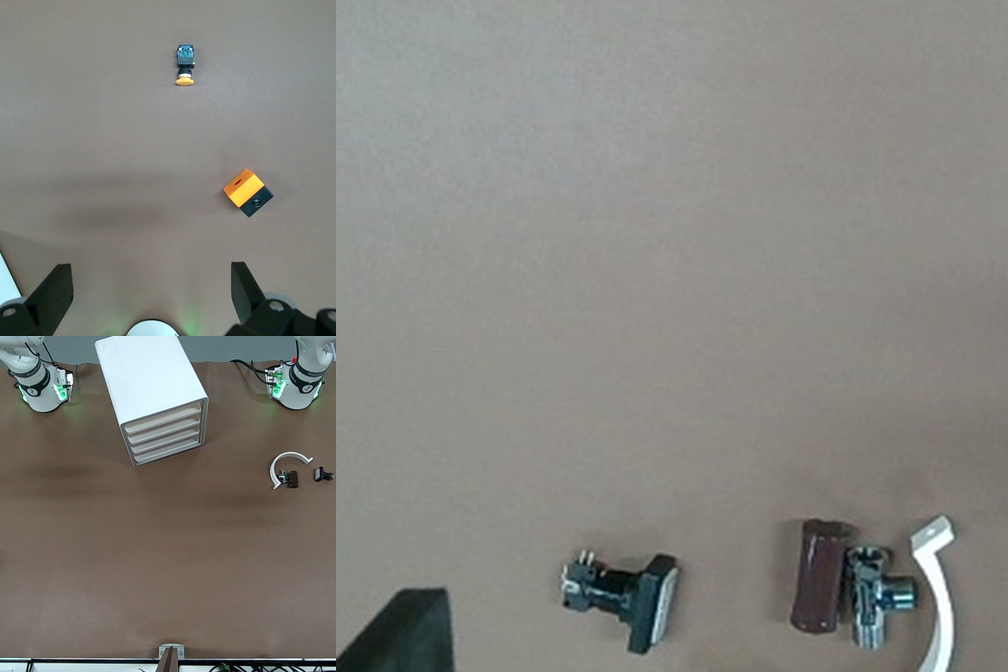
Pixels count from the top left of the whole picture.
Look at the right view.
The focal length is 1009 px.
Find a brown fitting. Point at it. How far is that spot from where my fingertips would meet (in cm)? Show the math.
Where the fingertips would meet: pixel (748, 651), depth: about 16.4 cm
Brown fitting: pixel (814, 572), depth: about 58.9 cm
Forward = object depth - fingertip depth = 58.9 - 16.4 = 42.5 cm
Right of the fingertips: about 1.2 cm
Down from the fingertips: about 11.4 cm
Distance = sqrt(forward^2 + right^2 + down^2) = sqrt(42.5^2 + 1.2^2 + 11.4^2) = 44.0 cm
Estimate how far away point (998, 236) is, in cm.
59.7
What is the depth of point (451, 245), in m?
0.585
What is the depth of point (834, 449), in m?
0.606
